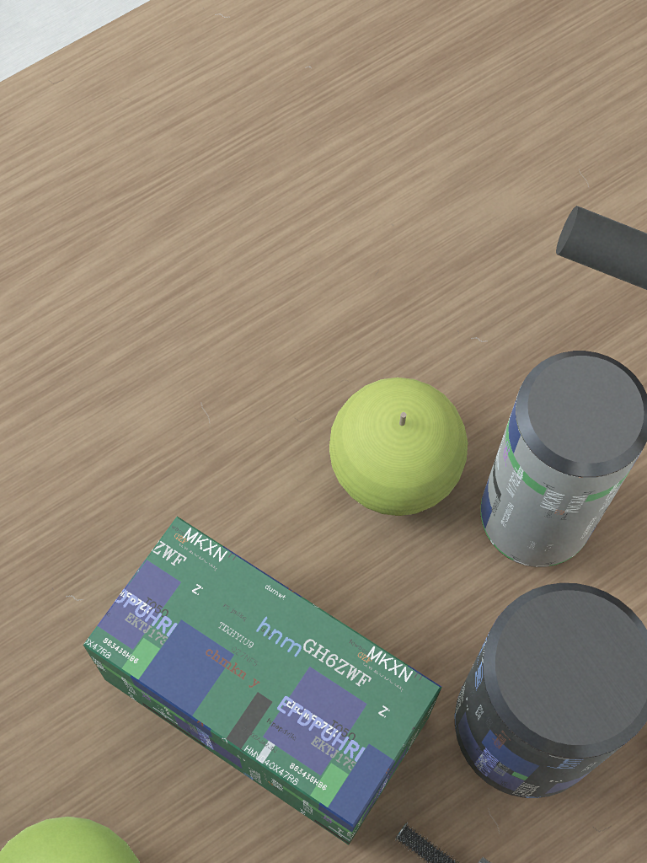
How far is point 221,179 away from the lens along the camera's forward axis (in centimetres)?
75.7

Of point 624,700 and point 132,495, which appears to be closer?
point 624,700

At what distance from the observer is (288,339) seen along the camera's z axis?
2.379 feet

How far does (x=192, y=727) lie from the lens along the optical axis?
61.3cm

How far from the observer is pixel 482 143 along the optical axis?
2.515 feet

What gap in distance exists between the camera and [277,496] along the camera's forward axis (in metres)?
0.69

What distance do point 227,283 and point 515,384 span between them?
15.2 centimetres

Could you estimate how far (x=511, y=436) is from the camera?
586 mm

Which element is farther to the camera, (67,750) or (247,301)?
(247,301)

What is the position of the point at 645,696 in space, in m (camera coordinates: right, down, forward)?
(0.118, 0.097, 0.540)

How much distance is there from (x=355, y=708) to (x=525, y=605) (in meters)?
0.09

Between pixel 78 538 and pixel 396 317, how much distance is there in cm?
18.9

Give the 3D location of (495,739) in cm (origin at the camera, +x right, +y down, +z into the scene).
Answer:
(6.7, 11.9, 56.9)

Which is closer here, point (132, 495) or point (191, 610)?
point (191, 610)

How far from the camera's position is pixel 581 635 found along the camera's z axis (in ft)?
1.80

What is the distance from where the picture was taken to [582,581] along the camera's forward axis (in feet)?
2.24

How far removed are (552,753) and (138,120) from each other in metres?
0.41
